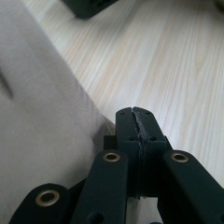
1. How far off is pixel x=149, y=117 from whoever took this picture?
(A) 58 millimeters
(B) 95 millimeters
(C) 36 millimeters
B
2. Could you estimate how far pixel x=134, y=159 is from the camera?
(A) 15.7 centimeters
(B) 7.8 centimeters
B
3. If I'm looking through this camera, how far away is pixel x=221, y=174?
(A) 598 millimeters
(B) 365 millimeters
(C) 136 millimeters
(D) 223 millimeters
C
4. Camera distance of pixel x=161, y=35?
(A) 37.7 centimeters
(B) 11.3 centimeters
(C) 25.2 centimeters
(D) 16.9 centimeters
D
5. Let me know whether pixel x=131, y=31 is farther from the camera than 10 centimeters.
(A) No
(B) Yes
B
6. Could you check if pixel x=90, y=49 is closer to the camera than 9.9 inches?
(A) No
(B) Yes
B
